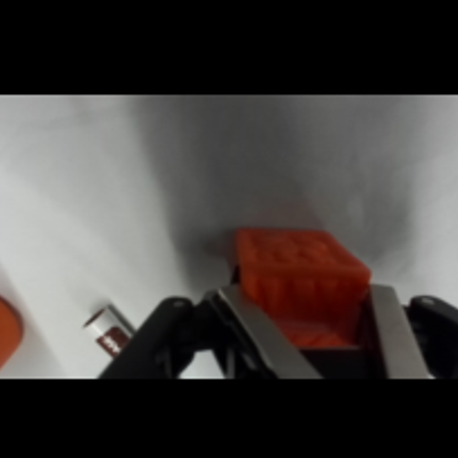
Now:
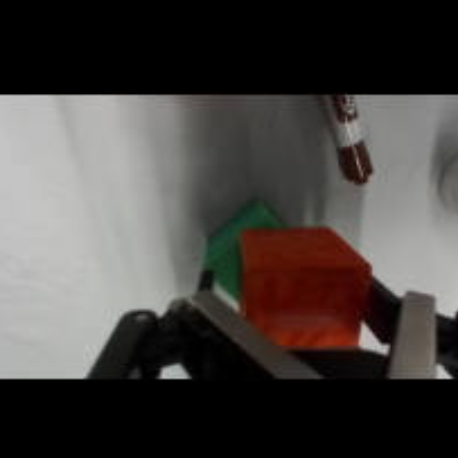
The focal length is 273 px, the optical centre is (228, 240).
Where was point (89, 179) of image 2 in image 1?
out of view
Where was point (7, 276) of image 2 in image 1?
out of view
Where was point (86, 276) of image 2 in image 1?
out of view
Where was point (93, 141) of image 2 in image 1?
out of view
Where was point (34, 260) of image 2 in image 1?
out of view
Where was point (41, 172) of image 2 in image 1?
out of view
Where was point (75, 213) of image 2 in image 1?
out of view
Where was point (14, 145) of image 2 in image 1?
out of view
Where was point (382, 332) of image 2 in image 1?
on the gripper
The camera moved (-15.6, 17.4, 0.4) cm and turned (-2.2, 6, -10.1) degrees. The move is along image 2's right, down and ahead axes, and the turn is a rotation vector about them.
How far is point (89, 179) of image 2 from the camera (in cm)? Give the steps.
Match in image 1: out of view, so can't triangulate
Depth ≈ 20.4 cm
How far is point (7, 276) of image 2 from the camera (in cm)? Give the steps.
Match in image 1: out of view, so can't triangulate
Depth ≈ 23.0 cm
